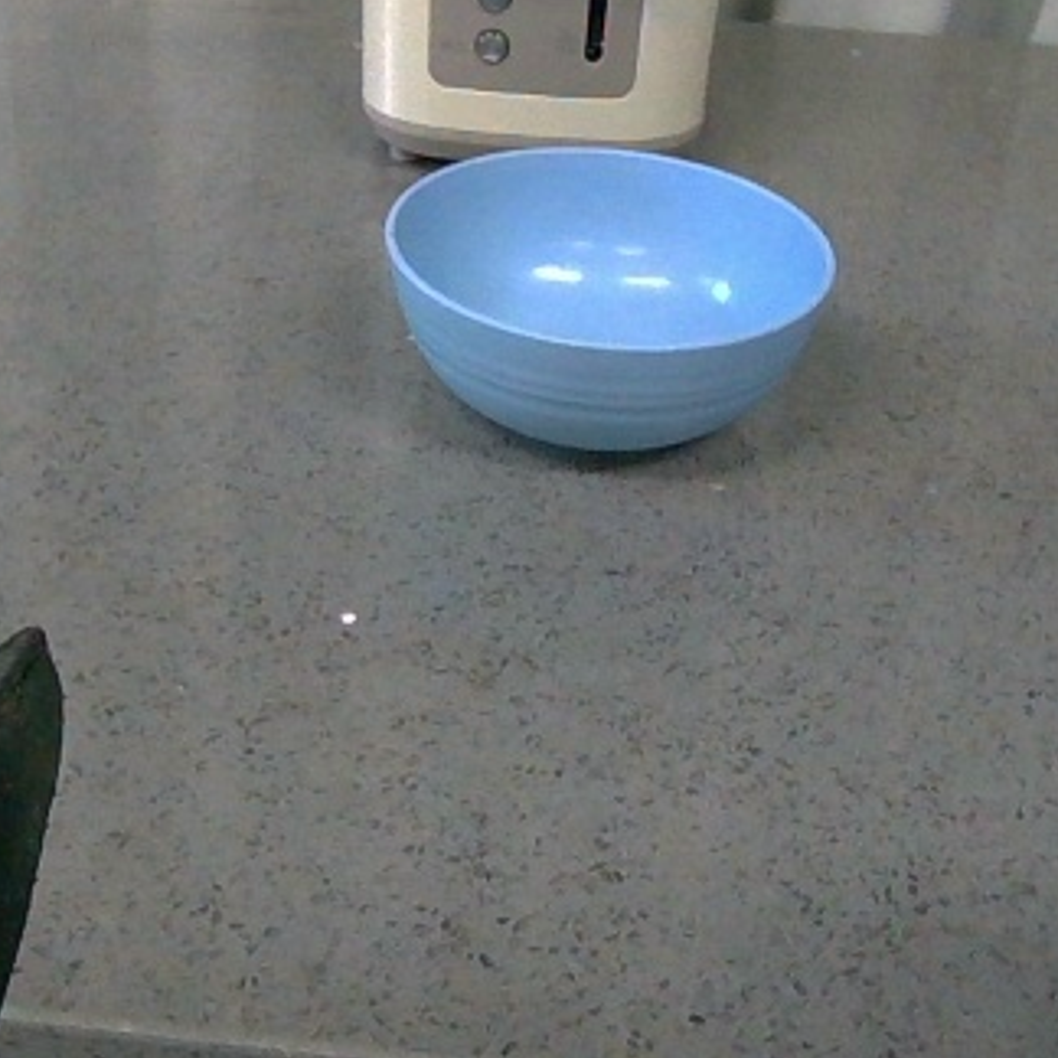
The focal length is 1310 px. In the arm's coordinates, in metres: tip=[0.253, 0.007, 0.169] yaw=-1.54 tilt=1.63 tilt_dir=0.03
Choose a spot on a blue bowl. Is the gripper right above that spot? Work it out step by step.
Blue bowl: at (612, 302)
Spot straight below the gripper: below the picture
Error right in the picture ≈ 0.046 m
Error up in the picture ≈ 0.334 m
Picture right, in the arm's axes = (cos(yaw), sin(yaw)) = (cos(-1.54), sin(-1.54)) = (0.031, -1.000)
Picture up, in the arm's axes = (-sin(yaw), cos(yaw)) = (1.000, 0.031)
Move = error right × picture right + error up × picture up = 0.046 × (0.031, -1.000) + 0.334 × (1.000, 0.031) = (0.335, -0.036) m
Goal = tip + move = (0.253, 0.007) + (0.335, -0.036) = (0.588, -0.029) m
Length of the move = √(0.335² + (-0.036)²) = 0.337 m
Lined up (within 0.02 m)? 0.337 ≥ 0.02, so no
